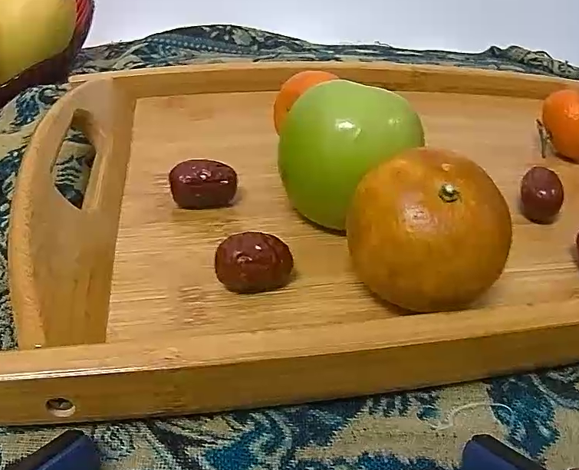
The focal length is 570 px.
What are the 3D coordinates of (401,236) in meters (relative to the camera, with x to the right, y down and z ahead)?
(0.033, 0.000, 0.169)

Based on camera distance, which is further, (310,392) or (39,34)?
(39,34)

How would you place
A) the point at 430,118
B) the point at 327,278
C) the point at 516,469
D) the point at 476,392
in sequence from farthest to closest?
1. the point at 430,118
2. the point at 327,278
3. the point at 476,392
4. the point at 516,469

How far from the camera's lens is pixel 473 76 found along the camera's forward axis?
388 millimetres

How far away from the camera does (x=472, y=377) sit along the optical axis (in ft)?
0.572

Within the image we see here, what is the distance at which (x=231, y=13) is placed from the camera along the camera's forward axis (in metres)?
0.644

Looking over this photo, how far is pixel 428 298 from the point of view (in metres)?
0.173

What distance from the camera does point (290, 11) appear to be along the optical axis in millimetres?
649

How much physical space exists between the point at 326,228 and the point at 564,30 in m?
0.640

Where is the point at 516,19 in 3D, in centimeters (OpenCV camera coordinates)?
(29.4, -28.8, 67.3)

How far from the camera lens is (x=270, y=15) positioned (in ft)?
2.135

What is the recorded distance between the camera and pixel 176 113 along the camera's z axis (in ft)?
1.095

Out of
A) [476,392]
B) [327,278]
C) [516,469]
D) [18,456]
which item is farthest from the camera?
[327,278]

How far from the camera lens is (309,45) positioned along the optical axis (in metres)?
0.555

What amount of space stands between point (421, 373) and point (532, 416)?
0.137ft

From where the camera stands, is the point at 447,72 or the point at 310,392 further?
the point at 447,72

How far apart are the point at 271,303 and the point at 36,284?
0.257 ft

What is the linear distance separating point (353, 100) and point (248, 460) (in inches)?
5.29

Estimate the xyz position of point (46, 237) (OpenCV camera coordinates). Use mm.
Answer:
(-82, -1, 183)

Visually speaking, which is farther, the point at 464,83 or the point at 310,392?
the point at 464,83

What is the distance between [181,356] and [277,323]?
47 millimetres

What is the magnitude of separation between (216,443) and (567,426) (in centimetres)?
11.2

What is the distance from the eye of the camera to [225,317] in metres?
0.188
